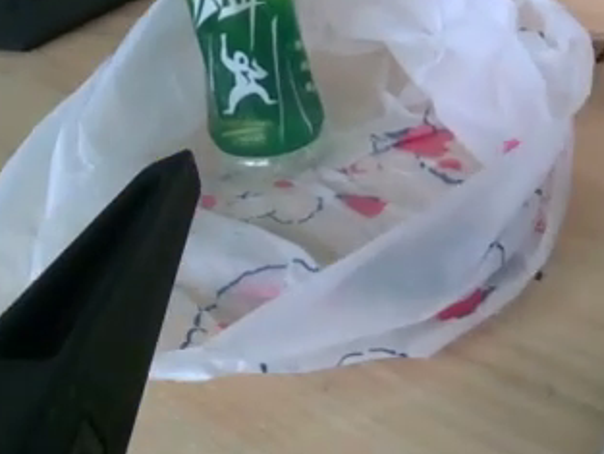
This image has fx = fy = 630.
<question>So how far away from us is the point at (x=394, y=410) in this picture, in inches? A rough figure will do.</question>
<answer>Estimated at 10 inches.</answer>
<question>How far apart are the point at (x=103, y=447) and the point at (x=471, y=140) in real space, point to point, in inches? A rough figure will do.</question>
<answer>Estimated: 13 inches.</answer>
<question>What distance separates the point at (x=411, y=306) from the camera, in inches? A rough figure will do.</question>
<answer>Maybe 10 inches.</answer>
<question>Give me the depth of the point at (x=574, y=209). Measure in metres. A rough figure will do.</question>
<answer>Roughly 0.32 metres.</answer>
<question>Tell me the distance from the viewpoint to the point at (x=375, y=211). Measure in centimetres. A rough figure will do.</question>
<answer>Roughly 35 centimetres.</answer>
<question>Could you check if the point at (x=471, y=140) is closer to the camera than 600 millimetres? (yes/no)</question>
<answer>Yes.</answer>
